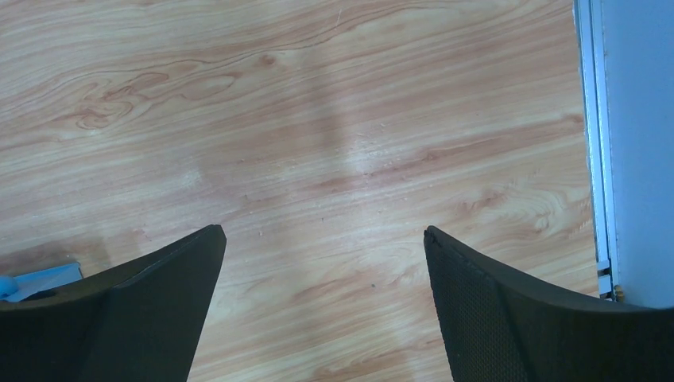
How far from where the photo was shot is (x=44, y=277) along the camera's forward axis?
11.14 inches

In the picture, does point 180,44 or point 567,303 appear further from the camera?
point 180,44

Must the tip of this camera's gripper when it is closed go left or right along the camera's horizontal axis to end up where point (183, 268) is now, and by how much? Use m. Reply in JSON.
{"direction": "left", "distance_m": 0.044}

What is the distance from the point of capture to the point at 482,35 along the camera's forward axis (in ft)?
0.937

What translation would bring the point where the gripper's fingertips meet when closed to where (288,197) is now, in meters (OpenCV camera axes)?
(-0.033, -0.012, 0.150)

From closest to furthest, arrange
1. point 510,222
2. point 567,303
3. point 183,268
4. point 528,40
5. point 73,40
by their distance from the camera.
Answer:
1. point 567,303
2. point 183,268
3. point 73,40
4. point 528,40
5. point 510,222

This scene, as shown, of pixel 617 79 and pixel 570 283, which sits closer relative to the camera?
pixel 617 79

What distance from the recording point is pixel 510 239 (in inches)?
12.88

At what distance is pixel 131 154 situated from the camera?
0.279 meters

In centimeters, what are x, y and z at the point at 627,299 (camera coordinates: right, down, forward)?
(31.7, 11.9, 36.5)

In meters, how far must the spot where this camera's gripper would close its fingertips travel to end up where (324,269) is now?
0.175

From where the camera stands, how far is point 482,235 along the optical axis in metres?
0.323

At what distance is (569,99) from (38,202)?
466mm

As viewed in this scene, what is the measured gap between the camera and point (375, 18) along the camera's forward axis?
0.275m

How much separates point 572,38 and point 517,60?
2.04 inches

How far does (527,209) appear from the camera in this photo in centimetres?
32.3

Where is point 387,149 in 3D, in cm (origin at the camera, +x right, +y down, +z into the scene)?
(4.7, -3.5, 29.8)

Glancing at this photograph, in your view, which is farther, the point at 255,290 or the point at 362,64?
the point at 255,290

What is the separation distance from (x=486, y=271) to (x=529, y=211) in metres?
0.273

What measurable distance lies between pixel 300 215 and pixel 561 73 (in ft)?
0.862

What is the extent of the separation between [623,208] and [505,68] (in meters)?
0.187

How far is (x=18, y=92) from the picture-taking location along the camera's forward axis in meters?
0.261

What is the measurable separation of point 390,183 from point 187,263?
0.708 ft

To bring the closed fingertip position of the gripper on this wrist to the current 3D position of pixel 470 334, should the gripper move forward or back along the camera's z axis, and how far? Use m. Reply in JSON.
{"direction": "back", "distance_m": 0.051}

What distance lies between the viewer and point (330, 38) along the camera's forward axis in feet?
0.902

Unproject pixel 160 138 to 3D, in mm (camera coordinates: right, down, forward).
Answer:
(-142, -41, 278)

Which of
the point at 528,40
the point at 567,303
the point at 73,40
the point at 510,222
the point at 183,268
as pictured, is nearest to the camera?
the point at 567,303
